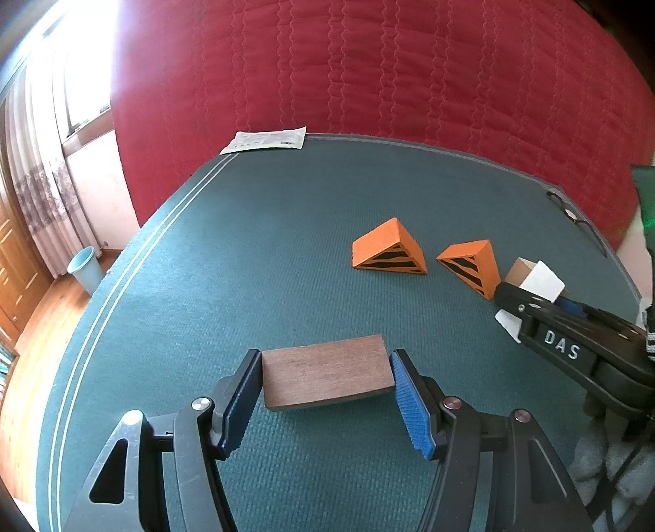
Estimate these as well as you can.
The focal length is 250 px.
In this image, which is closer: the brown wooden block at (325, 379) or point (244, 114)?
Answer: The brown wooden block at (325, 379), I think.
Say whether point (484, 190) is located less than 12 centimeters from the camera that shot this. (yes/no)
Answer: No.
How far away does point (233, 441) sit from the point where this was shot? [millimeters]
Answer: Roughly 68 millimeters.
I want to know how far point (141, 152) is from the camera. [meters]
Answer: Its depth is about 0.471 meters.
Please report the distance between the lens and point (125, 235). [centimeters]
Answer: Roughly 103.8 centimeters from the viewpoint.
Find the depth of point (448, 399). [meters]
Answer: It's about 0.077 meters away.
